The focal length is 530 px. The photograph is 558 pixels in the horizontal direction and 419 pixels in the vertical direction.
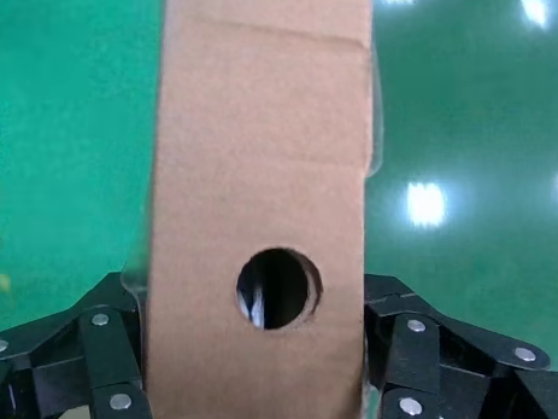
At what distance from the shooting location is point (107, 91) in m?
0.579

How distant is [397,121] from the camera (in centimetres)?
72.9

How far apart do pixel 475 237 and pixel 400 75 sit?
0.793ft

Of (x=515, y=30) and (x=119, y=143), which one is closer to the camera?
(x=119, y=143)

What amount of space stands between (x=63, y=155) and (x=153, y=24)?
0.629 feet

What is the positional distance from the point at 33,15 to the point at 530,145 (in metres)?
0.695

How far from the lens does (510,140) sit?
804 mm

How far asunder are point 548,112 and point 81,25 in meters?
0.679

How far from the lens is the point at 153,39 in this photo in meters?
0.612

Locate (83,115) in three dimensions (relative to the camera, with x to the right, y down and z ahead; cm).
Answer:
(-21.4, -10.4, 56.2)

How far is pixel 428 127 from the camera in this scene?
29.51 inches

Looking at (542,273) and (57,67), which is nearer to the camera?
(57,67)

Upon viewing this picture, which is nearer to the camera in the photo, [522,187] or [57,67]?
[57,67]

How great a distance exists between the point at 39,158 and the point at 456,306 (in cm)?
55.0

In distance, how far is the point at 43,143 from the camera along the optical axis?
21.19 inches

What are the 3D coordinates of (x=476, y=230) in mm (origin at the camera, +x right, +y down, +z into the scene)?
(267, 29, 752)

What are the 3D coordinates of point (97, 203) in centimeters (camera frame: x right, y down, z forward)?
(-19.7, -0.7, 55.1)

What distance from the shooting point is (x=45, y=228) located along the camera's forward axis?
52.4cm

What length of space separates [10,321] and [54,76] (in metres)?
0.265

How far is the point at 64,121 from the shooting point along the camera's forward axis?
0.551 meters

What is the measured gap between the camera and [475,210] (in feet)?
2.481
